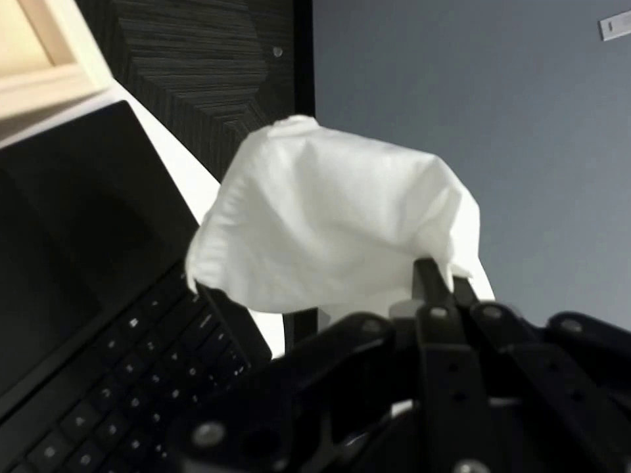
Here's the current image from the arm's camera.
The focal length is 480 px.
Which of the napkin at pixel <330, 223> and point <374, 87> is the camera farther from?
point <374, 87>
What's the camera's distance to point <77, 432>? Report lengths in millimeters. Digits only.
261
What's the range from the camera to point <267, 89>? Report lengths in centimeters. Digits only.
163.5
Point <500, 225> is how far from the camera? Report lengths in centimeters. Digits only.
144.8
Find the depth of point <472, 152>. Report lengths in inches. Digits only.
58.9
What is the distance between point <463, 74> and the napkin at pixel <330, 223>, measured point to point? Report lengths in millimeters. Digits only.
1515
